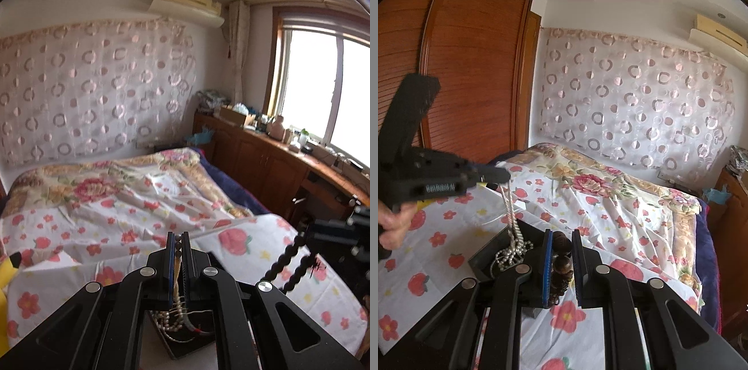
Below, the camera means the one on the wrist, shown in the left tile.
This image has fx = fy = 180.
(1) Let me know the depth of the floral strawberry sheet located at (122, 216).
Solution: Roughly 723 millimeters.
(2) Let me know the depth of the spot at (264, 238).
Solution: Roughly 373 millimeters.
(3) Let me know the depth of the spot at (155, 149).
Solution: Roughly 2039 millimeters.
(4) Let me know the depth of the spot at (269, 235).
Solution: Roughly 381 millimeters.
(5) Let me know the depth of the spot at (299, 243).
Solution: Roughly 126 millimeters.
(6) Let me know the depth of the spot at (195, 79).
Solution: Roughly 1850 millimeters.
